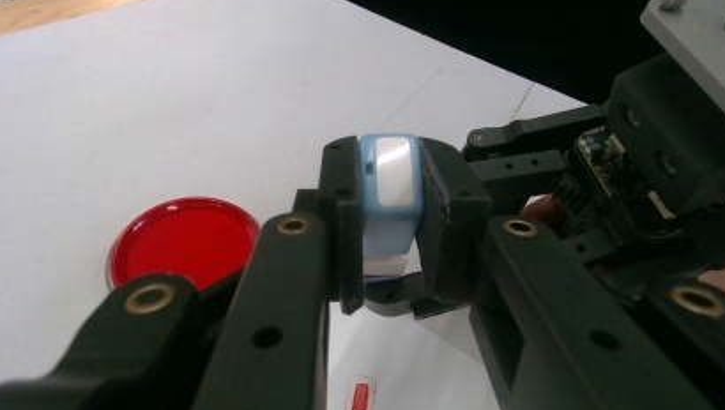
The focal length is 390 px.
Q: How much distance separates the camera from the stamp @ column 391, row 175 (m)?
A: 0.10 meters.
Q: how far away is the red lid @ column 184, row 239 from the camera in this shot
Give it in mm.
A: 208 millimeters.
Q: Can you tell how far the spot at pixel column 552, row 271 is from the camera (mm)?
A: 66 millimeters.
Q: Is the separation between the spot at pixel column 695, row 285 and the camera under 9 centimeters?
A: Yep.
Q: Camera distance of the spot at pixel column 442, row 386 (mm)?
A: 196 millimeters.
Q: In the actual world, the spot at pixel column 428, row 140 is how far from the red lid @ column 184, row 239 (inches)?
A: 6 inches.
